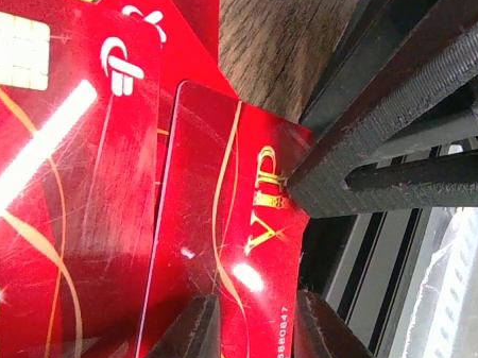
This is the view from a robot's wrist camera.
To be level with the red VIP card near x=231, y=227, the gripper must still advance 1.7 cm.
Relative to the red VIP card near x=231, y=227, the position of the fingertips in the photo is lower.
